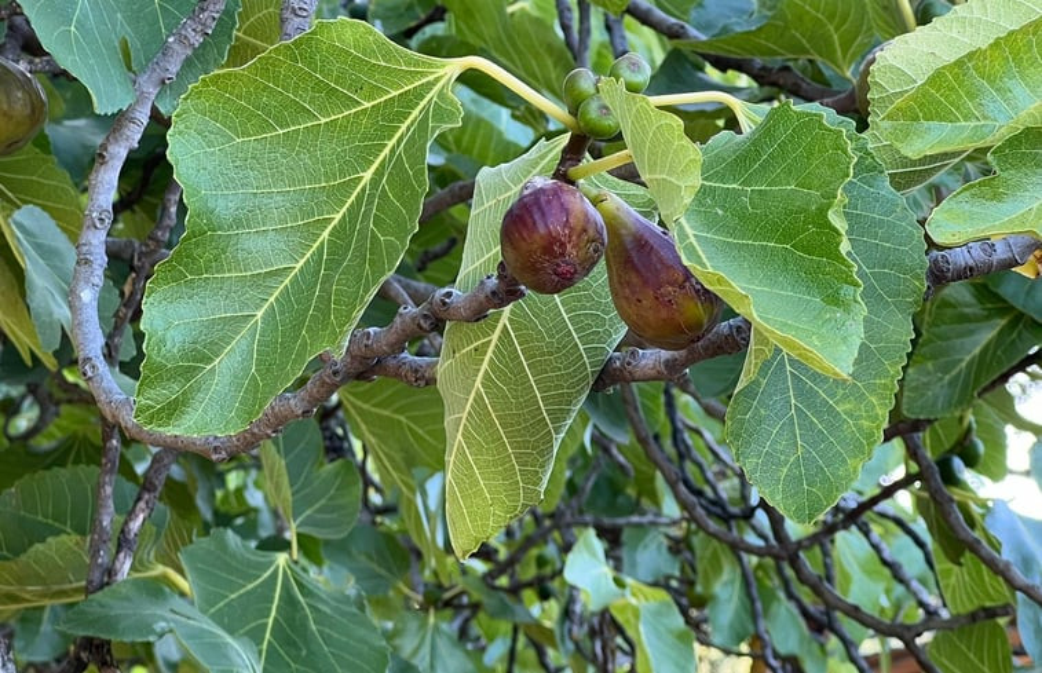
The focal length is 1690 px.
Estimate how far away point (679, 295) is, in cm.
51.5
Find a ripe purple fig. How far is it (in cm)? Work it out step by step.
Pixel: (653, 280)
Endpoints: (599, 193), (691, 343)
Apparent size = √((691 - 599)² + (343 - 193)²) = 176 px
Physical size ≈ 5.4 cm
Depth = focal length × physical size / apparent size = 1690 × 5.4 / 176 = 51.9 cm
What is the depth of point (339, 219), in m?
0.535
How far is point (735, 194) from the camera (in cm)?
48.2
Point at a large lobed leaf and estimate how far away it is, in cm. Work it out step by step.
Pixel: (512, 372)
Endpoints: (467, 553), (545, 145)
Apparent size = √((545 - 467)² + (553 - 145)²) = 415 px
Physical size ≈ 14.5 cm
Depth = focal length × physical size / apparent size = 1690 × 14.5 / 415 = 59.0 cm
